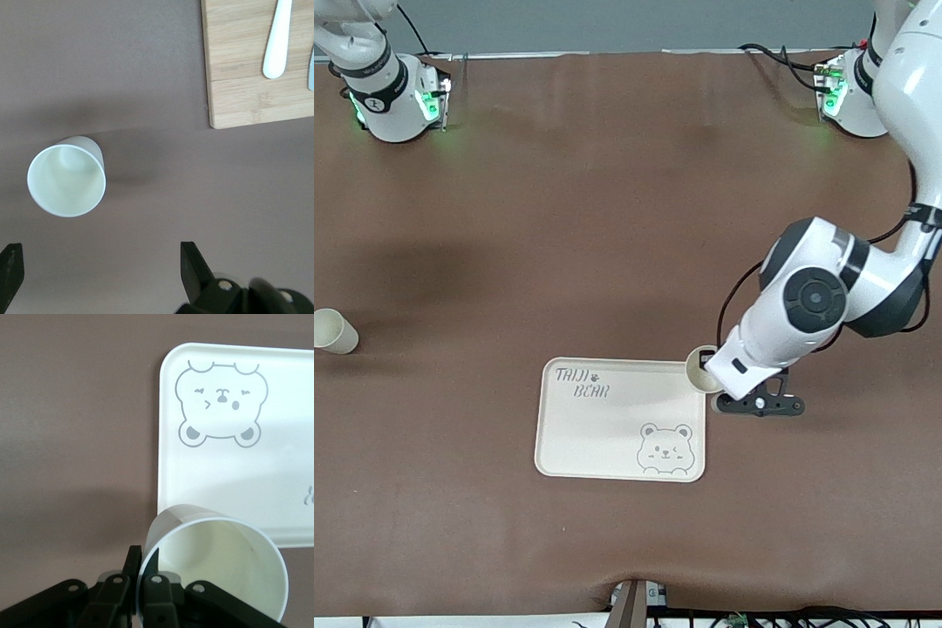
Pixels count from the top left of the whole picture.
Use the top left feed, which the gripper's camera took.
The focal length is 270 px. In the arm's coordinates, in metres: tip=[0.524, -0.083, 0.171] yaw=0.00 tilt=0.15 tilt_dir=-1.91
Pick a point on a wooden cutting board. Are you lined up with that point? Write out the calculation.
Wooden cutting board: pixel (256, 65)
Where the gripper would land: (115, 160)
Gap right in the picture ≈ 0.156 m
Gap up in the picture ≈ 0.111 m
Picture right, in the arm's axes = (cos(yaw), sin(yaw)) = (cos(0.00), sin(0.00)) = (1.000, 0.000)
Picture up, in the arm's axes = (-sin(yaw), cos(yaw)) = (0.000, 1.000)
Move = gap right · picture right + gap up · picture up = 0.156 · (1.000, 0.000) + 0.111 · (0.000, 1.000) = (0.156, 0.111) m
New position = tip + move = (0.524, -0.083) + (0.156, 0.111) = (0.680, 0.028) m
Length of the move = √(0.156² + 0.111²) = 0.191 m
Lined up (within 0.02 m)? 0.191 ≥ 0.02, so no
